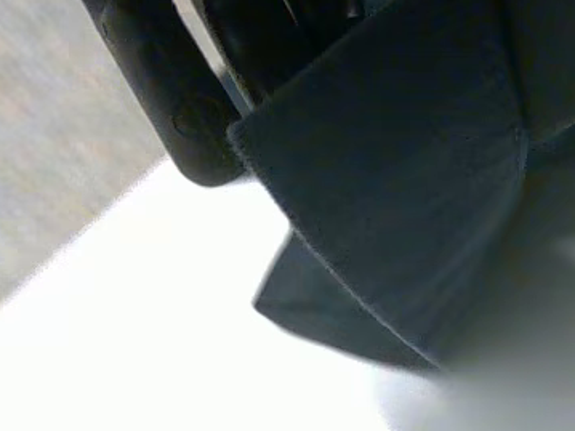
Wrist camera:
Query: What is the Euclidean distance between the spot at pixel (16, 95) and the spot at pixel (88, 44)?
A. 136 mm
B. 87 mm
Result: B.
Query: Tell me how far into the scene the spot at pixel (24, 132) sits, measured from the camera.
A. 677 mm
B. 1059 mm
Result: A.
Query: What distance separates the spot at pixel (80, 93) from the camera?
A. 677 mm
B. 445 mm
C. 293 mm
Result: A.
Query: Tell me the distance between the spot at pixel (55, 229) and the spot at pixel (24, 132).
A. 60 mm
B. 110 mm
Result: B.
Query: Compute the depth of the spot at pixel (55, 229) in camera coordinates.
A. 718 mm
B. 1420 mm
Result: A.
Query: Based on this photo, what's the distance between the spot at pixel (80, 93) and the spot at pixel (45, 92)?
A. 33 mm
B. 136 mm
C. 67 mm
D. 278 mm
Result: A.
